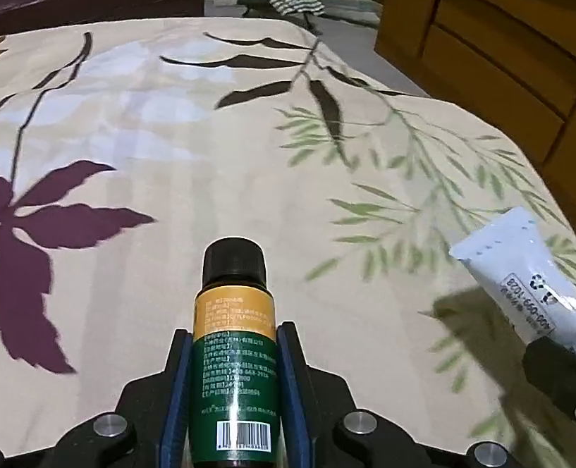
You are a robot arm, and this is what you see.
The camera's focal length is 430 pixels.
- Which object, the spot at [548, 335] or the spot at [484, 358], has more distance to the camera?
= spot at [484, 358]
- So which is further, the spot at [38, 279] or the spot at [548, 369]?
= spot at [38, 279]
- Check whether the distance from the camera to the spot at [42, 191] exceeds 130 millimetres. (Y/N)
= Y
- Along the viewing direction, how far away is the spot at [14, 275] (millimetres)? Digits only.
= 157
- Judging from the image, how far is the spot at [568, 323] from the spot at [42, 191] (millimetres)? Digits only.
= 240
